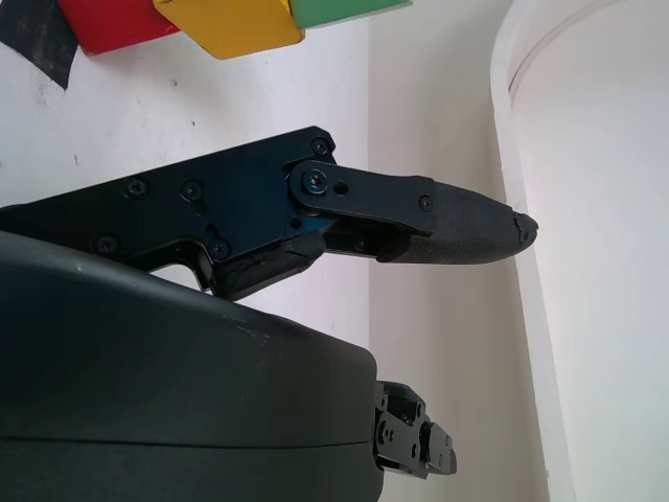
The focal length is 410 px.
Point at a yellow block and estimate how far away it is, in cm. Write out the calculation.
Location: (233, 28)
Edges: (181, 29), (300, 29)
Apparent span = 300 - 181 = 119 px
True span: about 4.9 cm
Distance = focal length * true span / apparent span = 410 * 4.9 / 119 = 16.9 cm
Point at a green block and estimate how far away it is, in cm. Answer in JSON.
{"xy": [303, 15], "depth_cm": 16.9}
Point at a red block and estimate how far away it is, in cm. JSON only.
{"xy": [106, 25], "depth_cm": 16.8}
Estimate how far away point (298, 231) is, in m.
0.086
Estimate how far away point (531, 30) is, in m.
0.992
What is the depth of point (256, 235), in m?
0.082
